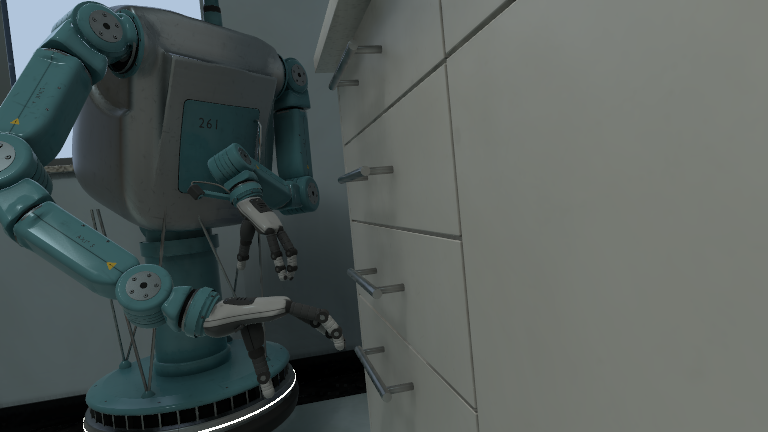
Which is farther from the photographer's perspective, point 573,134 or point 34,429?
point 34,429

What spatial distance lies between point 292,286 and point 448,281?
1.334 meters

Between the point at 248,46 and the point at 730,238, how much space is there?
1056 millimetres

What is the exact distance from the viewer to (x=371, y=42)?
24.75 inches

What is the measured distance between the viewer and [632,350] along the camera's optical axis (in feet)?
0.695

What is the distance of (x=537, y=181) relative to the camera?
0.273 m

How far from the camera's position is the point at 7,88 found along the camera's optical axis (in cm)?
151.7

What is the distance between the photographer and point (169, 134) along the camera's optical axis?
937mm

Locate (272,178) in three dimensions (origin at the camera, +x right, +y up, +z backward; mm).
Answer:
(-246, 83, -1062)

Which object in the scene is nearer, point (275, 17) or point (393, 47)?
point (393, 47)

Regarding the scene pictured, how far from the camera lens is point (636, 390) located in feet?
0.695

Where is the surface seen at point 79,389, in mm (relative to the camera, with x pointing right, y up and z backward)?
(-982, -559, -1552)

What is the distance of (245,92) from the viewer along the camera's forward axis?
1.054m

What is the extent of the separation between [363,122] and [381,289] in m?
0.276

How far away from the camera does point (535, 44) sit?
0.856 feet

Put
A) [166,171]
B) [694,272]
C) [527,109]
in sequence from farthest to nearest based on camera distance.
1. [166,171]
2. [527,109]
3. [694,272]

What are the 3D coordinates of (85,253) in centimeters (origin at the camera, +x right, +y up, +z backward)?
(-38.1, -4.8, -61.4)

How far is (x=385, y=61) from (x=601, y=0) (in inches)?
15.10

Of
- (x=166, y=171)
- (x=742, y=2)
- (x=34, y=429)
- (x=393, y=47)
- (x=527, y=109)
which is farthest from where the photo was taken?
(x=34, y=429)

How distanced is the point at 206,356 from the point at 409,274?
734 mm

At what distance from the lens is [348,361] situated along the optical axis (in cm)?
173.8

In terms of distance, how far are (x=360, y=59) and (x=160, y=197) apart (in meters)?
0.514

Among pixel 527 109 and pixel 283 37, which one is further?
pixel 283 37
